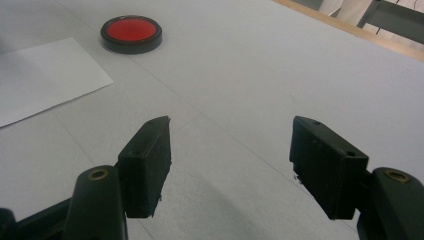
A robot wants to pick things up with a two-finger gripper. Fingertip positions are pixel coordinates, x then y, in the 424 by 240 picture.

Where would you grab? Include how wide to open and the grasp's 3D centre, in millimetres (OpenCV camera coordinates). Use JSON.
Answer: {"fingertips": [[92, 40], [170, 34]], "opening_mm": 90, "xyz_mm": [-94, -99, 259]}

